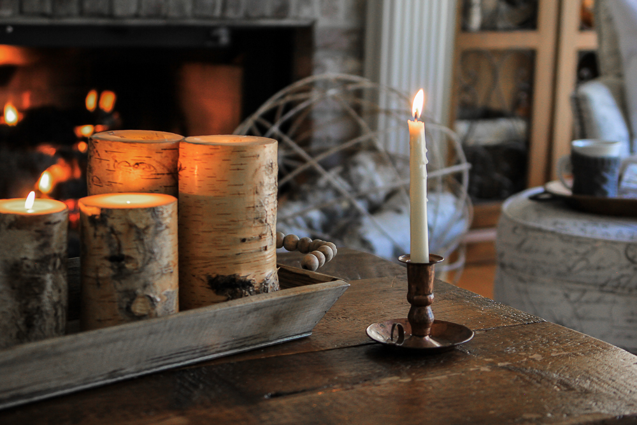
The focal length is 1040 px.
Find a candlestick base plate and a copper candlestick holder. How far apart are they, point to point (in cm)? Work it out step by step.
Candlestick base plate: pixel (420, 343), depth ≈ 111.6 cm
Copper candlestick holder: pixel (420, 315), depth ≈ 111.9 cm
Gap across the image ≈ 3.0 cm
Depth gap = 111.9 − 111.6 = 0.3 cm
Distance = √(gap across the image² + depth gap²) = √(3.0² + 0.3²) = 3.0 cm
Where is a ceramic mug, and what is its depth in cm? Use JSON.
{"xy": [592, 167], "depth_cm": 199.6}
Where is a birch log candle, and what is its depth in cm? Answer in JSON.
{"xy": [226, 218], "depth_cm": 108.9}
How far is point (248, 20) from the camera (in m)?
2.903
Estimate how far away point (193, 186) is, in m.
1.092
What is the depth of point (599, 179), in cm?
200.3
